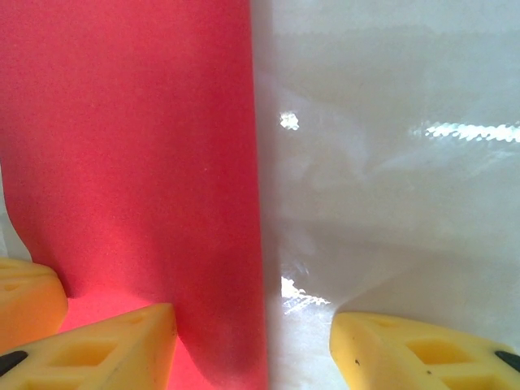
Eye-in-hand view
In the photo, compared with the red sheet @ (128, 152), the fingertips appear lower.
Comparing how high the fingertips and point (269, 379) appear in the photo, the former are higher.
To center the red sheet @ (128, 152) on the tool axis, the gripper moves 32 mm to the left and 49 mm up.
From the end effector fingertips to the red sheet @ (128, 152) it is 59 mm.
